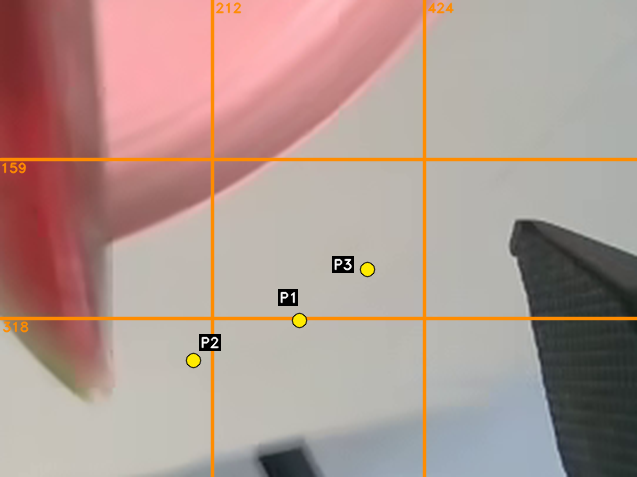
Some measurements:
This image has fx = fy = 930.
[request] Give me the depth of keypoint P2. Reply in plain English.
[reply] The depth is 37.9 centimeters.
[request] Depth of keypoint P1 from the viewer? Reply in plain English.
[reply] About 39.1 centimeters from the camera.
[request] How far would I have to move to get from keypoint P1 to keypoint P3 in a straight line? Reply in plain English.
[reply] Around 3.8 centimeters, point to point.
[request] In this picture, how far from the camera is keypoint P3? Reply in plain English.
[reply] Somewhere near 37.6 centimeters.
